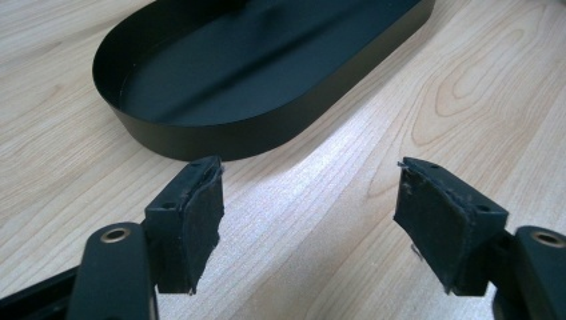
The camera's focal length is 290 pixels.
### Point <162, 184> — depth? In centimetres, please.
15.8

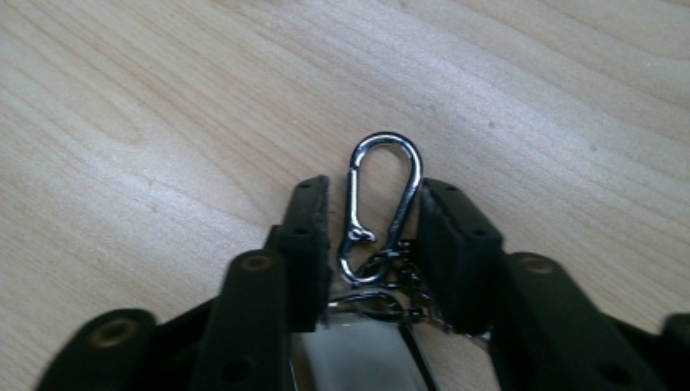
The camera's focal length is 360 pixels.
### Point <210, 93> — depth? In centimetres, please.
11.0

